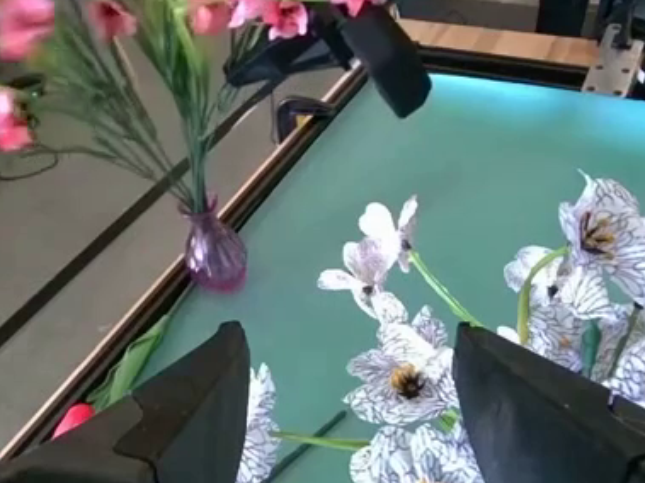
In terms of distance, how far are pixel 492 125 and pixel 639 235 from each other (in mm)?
564

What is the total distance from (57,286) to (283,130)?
1373 mm

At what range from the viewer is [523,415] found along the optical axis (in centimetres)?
7.9

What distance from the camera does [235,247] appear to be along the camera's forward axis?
52.0 centimetres

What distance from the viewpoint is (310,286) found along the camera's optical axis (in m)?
0.544

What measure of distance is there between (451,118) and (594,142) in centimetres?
16.6

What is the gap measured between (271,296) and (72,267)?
1527mm

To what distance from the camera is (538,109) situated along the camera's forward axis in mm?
687

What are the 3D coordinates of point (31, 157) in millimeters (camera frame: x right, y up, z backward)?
(-1264, 365, -2347)

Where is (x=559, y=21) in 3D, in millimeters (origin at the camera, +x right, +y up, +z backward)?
(395, 369, -937)

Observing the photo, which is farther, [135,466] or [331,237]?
[331,237]

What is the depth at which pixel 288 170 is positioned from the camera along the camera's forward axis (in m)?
0.671

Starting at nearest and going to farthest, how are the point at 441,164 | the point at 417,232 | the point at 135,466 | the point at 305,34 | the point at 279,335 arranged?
the point at 135,466, the point at 305,34, the point at 279,335, the point at 417,232, the point at 441,164

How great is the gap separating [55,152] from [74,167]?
0.176 m

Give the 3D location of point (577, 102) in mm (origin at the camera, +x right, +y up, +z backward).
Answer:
(308, 167, -677)

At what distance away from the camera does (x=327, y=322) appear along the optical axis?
51.2 centimetres

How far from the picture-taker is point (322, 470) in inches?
16.34

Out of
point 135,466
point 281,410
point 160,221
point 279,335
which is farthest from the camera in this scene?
point 160,221

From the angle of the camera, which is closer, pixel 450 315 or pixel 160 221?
pixel 450 315

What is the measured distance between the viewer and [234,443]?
89 millimetres

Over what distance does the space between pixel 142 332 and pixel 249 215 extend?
0.183 meters

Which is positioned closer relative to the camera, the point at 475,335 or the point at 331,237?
the point at 475,335

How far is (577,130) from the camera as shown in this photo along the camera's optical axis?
64.9cm
